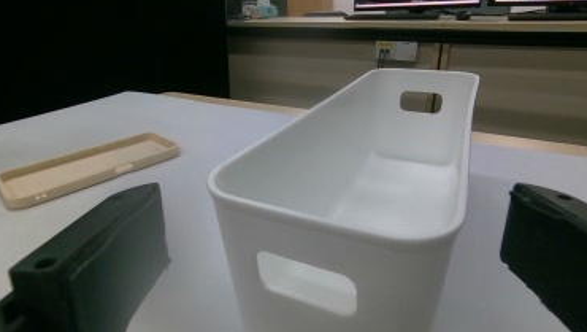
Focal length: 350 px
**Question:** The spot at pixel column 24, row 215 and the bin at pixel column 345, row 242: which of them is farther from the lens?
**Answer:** spot at pixel column 24, row 215

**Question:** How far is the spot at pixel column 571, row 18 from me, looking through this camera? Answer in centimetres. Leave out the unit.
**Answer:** 125.5

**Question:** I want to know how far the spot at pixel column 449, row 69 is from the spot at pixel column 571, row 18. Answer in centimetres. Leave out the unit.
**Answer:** 44.6

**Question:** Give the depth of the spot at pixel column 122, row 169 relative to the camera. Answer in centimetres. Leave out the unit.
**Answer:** 36.8

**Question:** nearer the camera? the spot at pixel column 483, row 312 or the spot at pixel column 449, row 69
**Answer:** spot at pixel column 483, row 312

